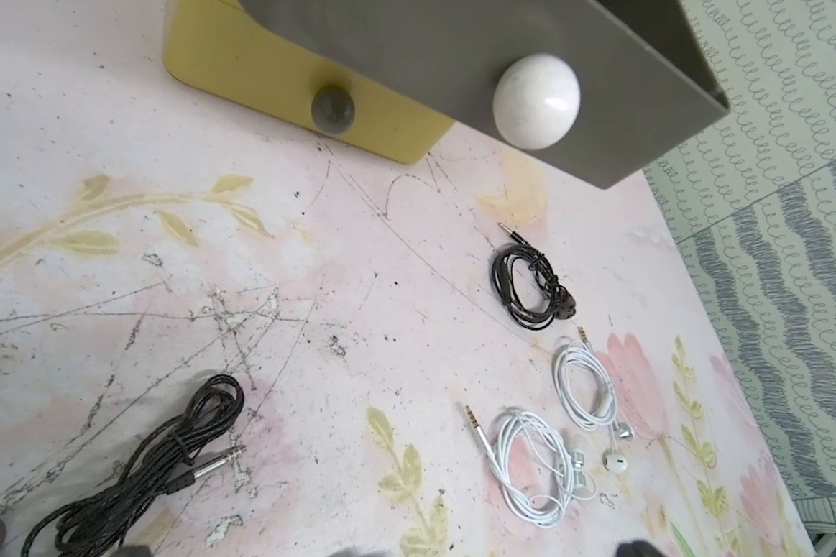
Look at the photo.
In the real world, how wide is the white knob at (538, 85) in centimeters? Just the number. 2.8
